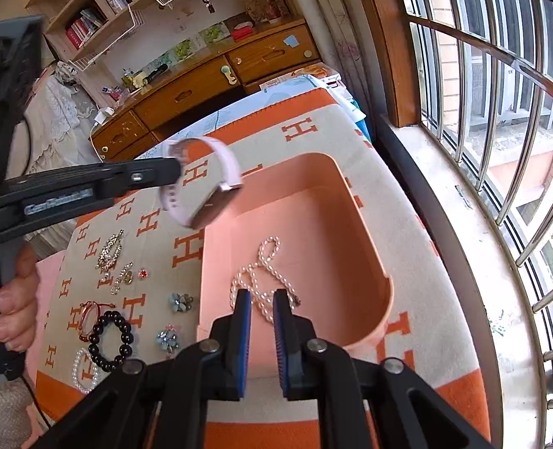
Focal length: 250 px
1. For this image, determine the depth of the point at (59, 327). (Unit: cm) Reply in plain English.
Its depth is about 30.6 centimetres.
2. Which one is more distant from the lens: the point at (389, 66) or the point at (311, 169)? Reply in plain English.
The point at (389, 66) is farther.
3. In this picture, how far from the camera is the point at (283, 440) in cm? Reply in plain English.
13.1 centimetres from the camera.
